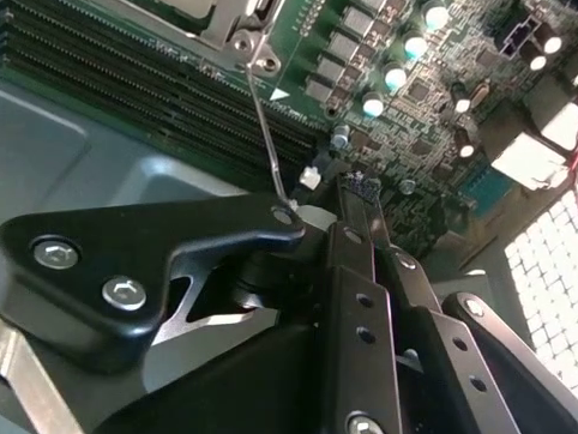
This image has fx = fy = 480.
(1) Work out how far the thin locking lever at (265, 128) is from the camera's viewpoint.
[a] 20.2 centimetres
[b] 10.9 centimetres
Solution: a
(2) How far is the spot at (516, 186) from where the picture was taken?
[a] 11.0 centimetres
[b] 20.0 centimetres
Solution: b
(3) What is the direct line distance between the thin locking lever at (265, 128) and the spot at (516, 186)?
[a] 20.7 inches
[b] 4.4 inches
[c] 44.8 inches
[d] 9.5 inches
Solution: b
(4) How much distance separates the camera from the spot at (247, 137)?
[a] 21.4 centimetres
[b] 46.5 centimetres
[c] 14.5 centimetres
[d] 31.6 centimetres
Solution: a
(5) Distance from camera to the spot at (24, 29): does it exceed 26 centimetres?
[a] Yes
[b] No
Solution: b
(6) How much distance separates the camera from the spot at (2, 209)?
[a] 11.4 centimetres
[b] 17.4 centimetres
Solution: b
